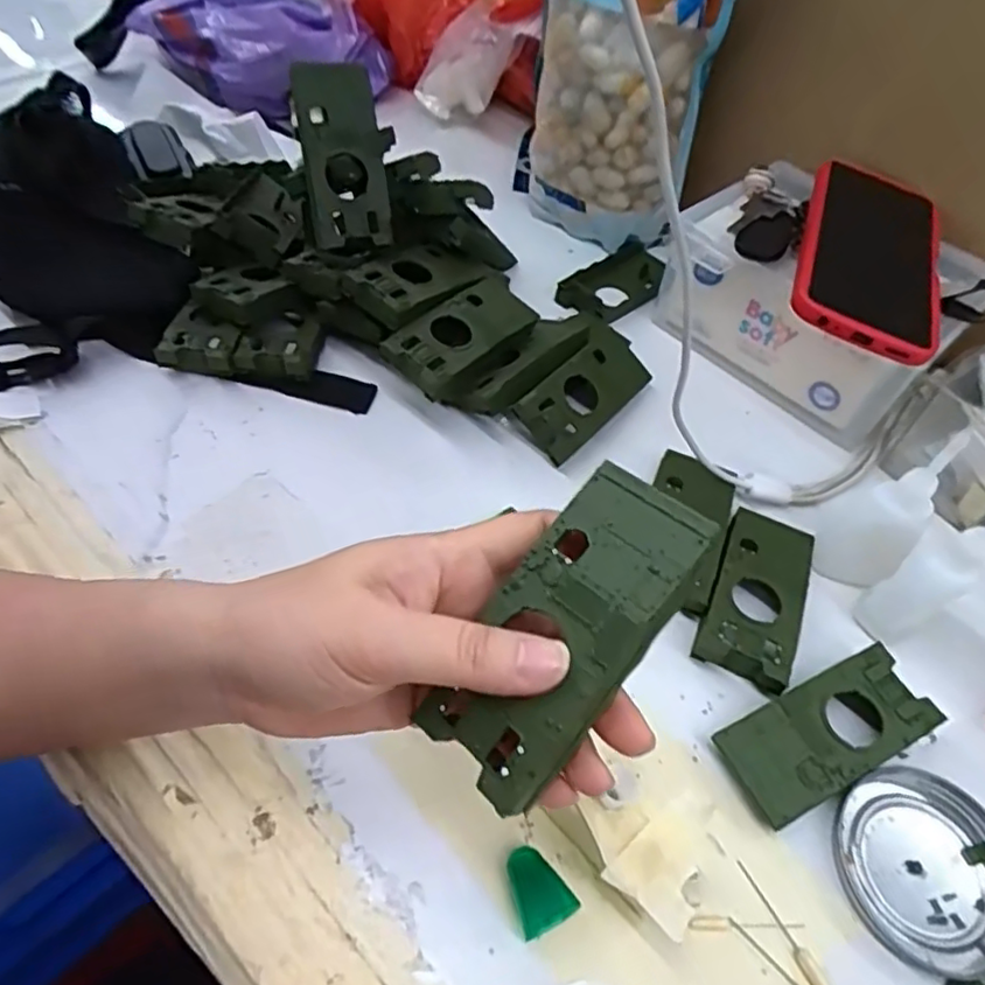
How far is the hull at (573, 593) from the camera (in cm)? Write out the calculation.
Edges: (686, 505), (478, 790)
True span ≈ 10.8 cm
Span in pixels = √((686 − 478)² + (790 − 505)²) = 353 px
Focal length ≈ 700 px
Depth = focal length × true span / span in pixels = 700 × 10.8 / 353 = 21.4 cm
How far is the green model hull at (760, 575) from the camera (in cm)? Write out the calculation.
Edges: (784, 523), (736, 675)
True span ≈ 8.5 cm
Span in pixels = √((784 − 736)² + (675 − 523)²) = 159 px
Depth = focal length × true span / span in pixels = 700 × 8.5 / 159 = 37.4 cm
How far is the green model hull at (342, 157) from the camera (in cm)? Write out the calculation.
Edges: (333, 63), (364, 249)
True span ≈ 11.4 cm
Span in pixels = √((364 − 333)² + (249 − 63)²) = 189 px
Depth = focal length × true span / span in pixels = 700 × 11.4 / 189 = 42.2 cm
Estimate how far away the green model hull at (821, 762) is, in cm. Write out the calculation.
Edges: (753, 806), (929, 700)
True span ≈ 9.7 cm
Span in pixels = √((929 − 753)² + (806 − 700)²) = 205 px
Depth = focal length × true span / span in pixels = 700 × 9.7 / 205 = 33.1 cm
